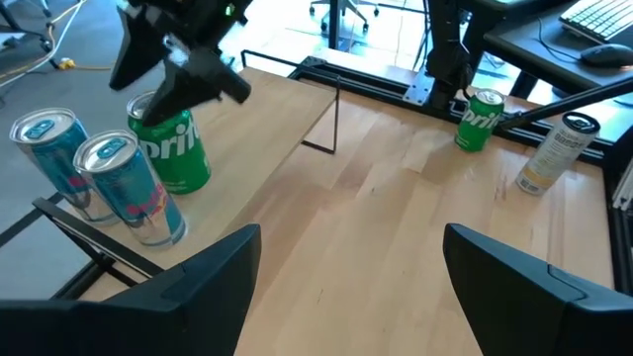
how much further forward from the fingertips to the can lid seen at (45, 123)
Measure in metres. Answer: In the gripper's forward direction, the gap from the tips to the can lid seen at (45, 123) measures 0.201 metres.
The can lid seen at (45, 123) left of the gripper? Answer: Yes.
